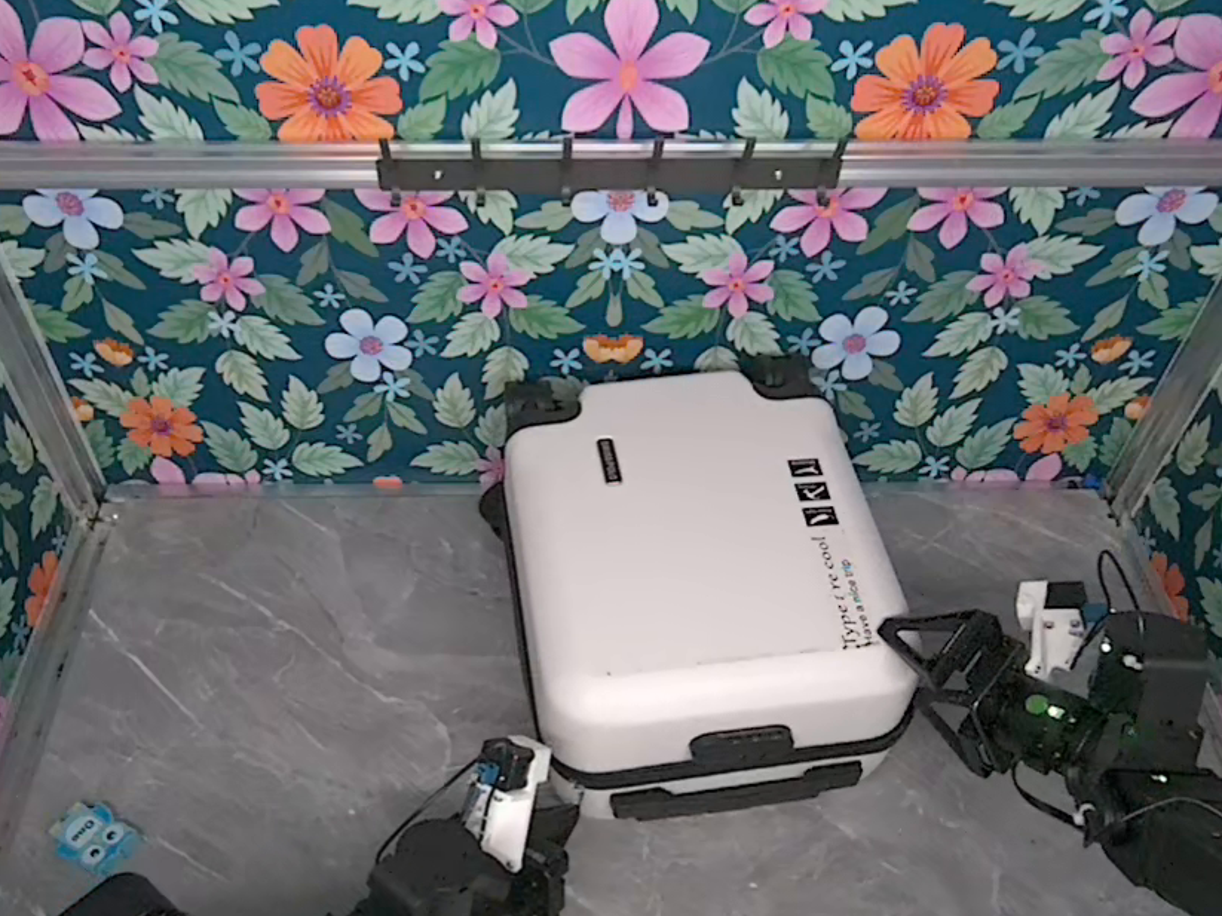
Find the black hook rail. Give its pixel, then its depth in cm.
(474, 168), 93.7 cm
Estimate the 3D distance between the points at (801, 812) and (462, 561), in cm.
43.8
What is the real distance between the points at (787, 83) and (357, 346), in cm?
47.7
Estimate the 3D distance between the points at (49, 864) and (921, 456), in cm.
98.2
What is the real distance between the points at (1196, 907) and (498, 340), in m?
0.785
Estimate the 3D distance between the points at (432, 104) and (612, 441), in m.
0.322
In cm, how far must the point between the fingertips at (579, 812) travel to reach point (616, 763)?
5.3
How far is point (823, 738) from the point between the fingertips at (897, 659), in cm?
8.7
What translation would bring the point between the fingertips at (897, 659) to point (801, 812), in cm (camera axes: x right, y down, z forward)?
-5.5, 14.3, 9.9
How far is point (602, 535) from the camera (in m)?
0.914
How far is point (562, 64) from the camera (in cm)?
89.4
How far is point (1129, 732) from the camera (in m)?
0.687
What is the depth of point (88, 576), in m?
1.179
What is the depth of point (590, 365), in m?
1.135
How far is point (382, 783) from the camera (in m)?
0.993
